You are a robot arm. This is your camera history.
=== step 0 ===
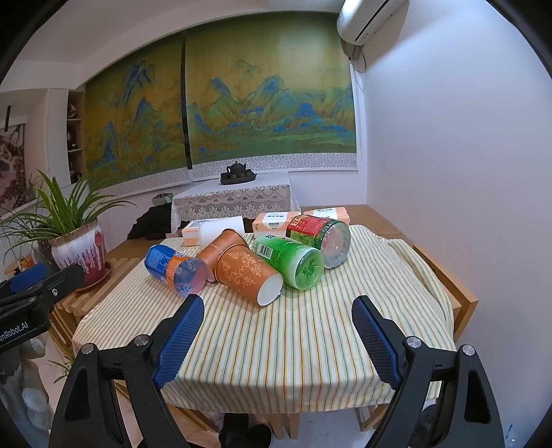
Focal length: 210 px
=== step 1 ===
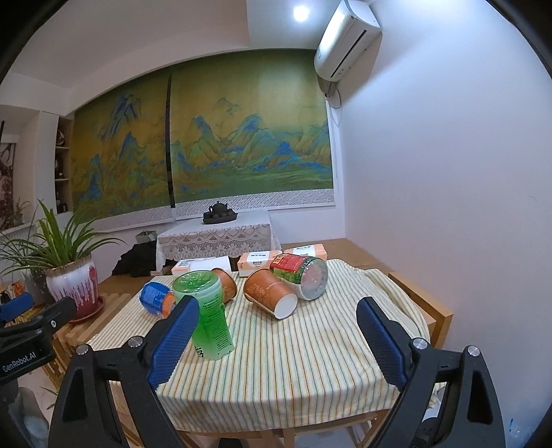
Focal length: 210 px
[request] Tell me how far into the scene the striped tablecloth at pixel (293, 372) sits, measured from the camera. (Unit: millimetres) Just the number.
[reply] 228
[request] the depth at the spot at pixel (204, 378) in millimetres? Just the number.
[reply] 220
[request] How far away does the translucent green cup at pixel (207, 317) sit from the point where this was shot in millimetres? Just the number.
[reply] 241
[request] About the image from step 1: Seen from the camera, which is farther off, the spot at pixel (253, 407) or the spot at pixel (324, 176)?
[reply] spot at pixel (324, 176)
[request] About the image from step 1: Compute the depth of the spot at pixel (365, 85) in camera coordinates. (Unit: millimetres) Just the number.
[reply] 1075
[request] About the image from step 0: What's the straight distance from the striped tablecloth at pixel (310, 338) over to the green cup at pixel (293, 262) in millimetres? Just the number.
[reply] 107
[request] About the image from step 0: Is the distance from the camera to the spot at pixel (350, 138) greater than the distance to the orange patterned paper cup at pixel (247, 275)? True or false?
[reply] true
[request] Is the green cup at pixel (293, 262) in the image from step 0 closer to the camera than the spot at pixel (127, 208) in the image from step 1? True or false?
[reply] true
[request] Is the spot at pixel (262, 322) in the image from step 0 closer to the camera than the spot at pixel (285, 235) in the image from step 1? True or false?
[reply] true
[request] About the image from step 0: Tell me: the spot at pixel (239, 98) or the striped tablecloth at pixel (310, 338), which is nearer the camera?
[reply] striped tablecloth at pixel (310, 338)
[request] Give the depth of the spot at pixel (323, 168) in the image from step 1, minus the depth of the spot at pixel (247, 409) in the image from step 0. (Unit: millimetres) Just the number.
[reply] 1601
